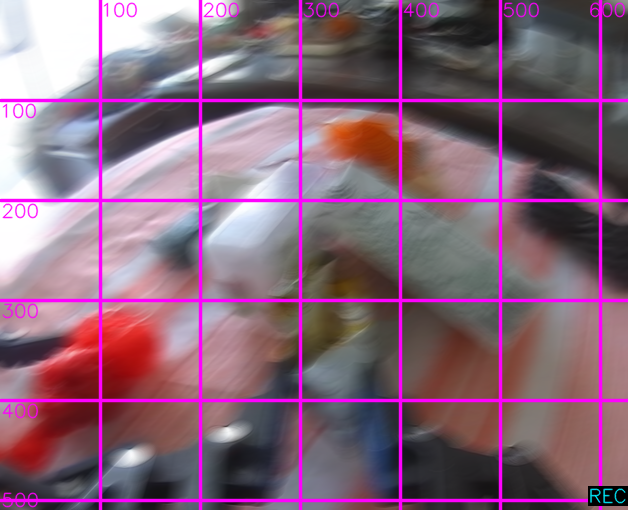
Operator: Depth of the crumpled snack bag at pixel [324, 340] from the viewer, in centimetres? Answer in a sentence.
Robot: The depth of the crumpled snack bag at pixel [324, 340] is 11.4 cm.
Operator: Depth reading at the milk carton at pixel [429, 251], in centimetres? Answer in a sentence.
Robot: From where the picture was taken, the milk carton at pixel [429, 251] is about 14.0 cm away.
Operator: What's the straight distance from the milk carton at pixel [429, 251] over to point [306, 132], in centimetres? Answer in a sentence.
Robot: Measured in 3D, the distance from the milk carton at pixel [429, 251] to point [306, 132] is 25.7 cm.
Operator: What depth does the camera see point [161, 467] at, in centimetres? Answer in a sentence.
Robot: The range from the camera to point [161, 467] is 6.1 cm.
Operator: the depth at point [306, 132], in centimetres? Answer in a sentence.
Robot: The range from the camera to point [306, 132] is 34.9 cm.
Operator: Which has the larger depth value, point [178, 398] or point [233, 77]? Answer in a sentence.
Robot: When point [178, 398] and point [233, 77] are compared by camera distance, the farther is point [233, 77].
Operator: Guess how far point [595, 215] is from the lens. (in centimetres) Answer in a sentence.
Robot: Point [595, 215] is at a depth of 16.8 cm.
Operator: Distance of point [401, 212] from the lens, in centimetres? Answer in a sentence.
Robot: Relative to the camera, point [401, 212] sits at a depth of 14.8 cm.
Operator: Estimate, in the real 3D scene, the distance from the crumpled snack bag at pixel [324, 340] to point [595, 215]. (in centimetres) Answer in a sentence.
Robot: Going straight from the crumpled snack bag at pixel [324, 340] to point [595, 215] covers 21.5 cm.
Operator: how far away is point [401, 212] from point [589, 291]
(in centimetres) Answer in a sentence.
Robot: Measured point to point, point [589, 291] and point [401, 212] are 16.3 cm apart.
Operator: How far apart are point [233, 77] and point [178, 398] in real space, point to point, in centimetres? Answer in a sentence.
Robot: The distance of point [233, 77] from point [178, 398] is about 55.4 cm.
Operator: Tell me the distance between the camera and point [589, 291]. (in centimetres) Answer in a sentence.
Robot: Judging by eye, point [589, 291] is 16.9 cm from the camera.
